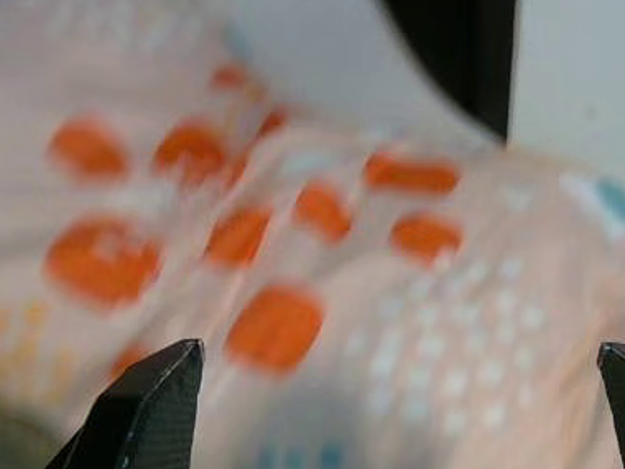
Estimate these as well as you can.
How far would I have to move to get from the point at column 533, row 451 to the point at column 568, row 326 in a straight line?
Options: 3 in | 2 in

3 in

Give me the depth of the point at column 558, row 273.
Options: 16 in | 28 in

16 in

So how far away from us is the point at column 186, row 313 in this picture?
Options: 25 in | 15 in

15 in

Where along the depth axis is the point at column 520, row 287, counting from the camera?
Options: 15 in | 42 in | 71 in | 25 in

15 in

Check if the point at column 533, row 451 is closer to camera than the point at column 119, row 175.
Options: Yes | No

Yes

